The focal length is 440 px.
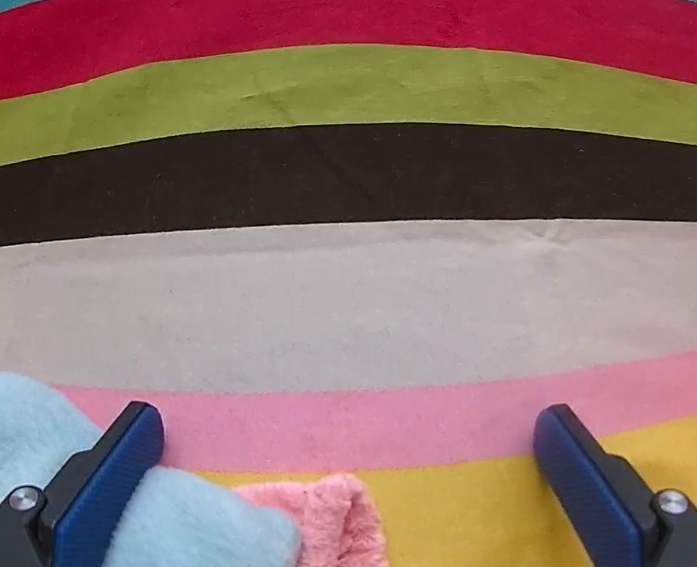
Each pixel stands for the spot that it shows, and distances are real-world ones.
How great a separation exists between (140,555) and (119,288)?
0.296 feet

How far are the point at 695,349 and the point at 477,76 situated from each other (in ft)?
0.475

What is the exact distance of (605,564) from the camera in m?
0.070

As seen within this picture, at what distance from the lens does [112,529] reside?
8.0cm

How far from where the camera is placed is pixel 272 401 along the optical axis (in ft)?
0.411

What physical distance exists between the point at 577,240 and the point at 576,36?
12.2 centimetres

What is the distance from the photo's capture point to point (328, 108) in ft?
0.541

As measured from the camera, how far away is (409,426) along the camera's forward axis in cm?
12.3

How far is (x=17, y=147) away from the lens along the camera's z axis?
161 millimetres

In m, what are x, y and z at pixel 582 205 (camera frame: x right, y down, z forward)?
(0.091, -0.031, 0.153)

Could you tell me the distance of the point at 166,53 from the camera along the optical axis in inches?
6.79

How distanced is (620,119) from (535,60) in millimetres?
49

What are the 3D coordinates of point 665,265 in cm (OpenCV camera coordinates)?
(12.8, -0.8, 14.5)

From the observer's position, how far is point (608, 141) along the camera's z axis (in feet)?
0.539

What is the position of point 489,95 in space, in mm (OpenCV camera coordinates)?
(59, -79, 168)

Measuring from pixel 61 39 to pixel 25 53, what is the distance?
0.025 m

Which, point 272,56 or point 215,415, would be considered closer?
point 215,415

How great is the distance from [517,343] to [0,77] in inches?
11.24

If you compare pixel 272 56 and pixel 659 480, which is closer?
pixel 659 480

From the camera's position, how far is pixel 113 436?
0.312 ft
